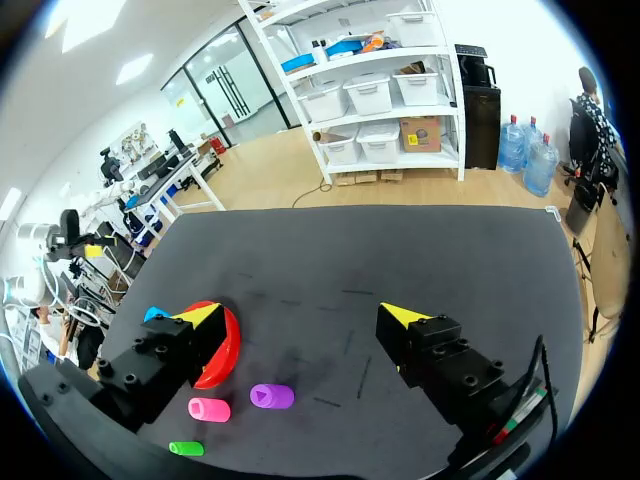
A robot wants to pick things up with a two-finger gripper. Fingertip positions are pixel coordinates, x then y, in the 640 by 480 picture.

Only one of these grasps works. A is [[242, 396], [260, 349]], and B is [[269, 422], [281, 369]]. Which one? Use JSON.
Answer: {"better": "B", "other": "misses"}

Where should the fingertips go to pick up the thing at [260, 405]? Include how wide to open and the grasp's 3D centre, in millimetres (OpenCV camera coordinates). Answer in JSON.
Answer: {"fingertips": [[274, 377], [274, 415]], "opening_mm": 55, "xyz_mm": [-42, 204, 204]}

